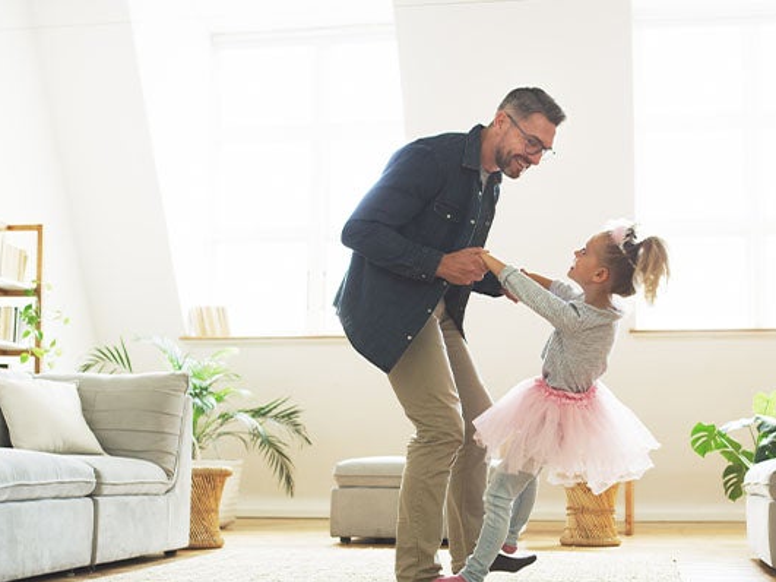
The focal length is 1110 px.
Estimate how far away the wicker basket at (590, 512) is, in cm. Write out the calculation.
Edges: (583, 484), (583, 547)
Actual size ≈ 28.0 cm
Apparent size = 547 - 484 = 63 px
Depth = focal length * actual size / apparent size = 1110 * 28.0 / 63 = 493.3 cm
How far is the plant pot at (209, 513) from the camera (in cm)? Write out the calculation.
Edges: (212, 466), (208, 549)
Actual size ≈ 35.5 cm
Apparent size = sqrt((212 - 208)^2 + (549 - 466)^2) = 83 px
Depth = focal length * actual size / apparent size = 1110 * 35.5 / 83 = 474.8 cm
